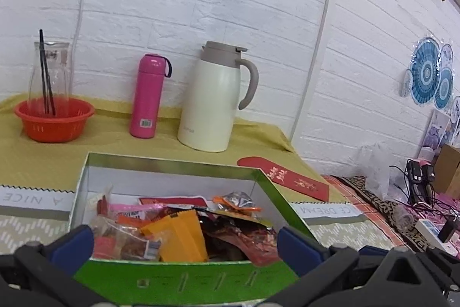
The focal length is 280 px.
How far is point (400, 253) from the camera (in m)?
0.07
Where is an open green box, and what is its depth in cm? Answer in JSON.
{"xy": [179, 281], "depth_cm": 25.0}
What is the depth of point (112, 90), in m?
0.69
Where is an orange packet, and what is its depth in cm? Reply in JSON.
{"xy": [181, 239], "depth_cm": 29.6}
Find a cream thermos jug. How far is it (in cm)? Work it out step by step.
Location: (212, 99)
Edge pixels: (198, 150), (237, 46)
Size in pixels = sqrt((237 - 198)**2 + (150 - 46)**2) = 111 px
Real size ~ 26.4 cm
Distance from the camera = focal length * real size / size in pixels = 280 * 26.4 / 111 = 66.6 cm
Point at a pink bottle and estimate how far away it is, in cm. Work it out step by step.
Location: (147, 97)
Edge pixels: (143, 139), (157, 54)
Size in pixels = sqrt((157 - 143)**2 + (139 - 54)**2) = 86 px
Real size ~ 20.4 cm
Distance from the camera = focal length * real size / size in pixels = 280 * 20.4 / 86 = 66.4 cm
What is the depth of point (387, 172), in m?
0.83
